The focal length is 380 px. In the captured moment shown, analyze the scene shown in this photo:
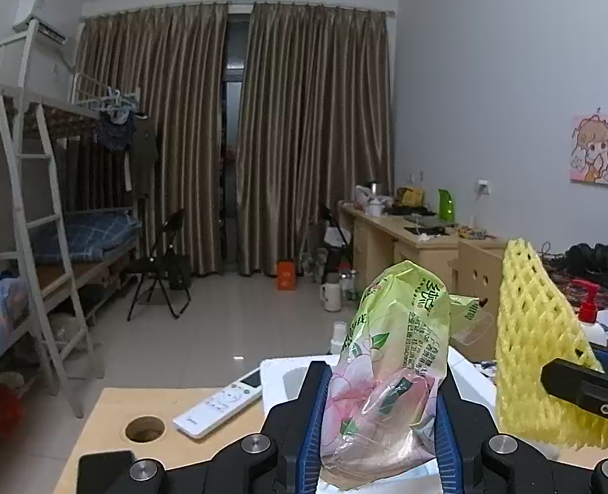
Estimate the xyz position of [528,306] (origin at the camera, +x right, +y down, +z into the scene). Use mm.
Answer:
(108, 28, 159)

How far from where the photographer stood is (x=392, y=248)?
7.761 feet

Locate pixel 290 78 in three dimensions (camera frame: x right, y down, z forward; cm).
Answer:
(-18.4, -161.8, 341.0)

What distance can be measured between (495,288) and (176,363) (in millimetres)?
1721

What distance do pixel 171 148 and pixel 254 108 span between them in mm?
863

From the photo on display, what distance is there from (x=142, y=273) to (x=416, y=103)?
8.759ft

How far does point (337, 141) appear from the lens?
358.3 centimetres

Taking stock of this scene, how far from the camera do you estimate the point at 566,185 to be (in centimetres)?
136.0

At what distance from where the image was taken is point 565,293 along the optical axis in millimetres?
935

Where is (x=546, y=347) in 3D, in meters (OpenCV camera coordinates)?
(0.110, 0.046, 0.144)

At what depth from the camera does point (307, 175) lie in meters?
3.578

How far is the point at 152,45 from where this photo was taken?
3170mm

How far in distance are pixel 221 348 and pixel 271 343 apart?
0.316m

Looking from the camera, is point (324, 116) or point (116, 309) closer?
point (116, 309)

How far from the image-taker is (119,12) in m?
3.062

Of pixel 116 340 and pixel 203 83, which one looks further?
pixel 203 83

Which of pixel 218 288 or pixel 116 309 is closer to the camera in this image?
pixel 116 309

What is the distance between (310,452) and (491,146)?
225.3cm

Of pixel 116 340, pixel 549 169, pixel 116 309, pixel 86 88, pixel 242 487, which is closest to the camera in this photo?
pixel 242 487

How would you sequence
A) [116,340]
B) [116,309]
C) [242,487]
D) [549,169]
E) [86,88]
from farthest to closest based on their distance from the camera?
[86,88], [116,309], [116,340], [549,169], [242,487]

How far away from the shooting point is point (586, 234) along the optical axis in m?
1.242

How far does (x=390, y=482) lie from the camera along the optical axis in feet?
0.563

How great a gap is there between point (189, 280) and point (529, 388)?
3411mm
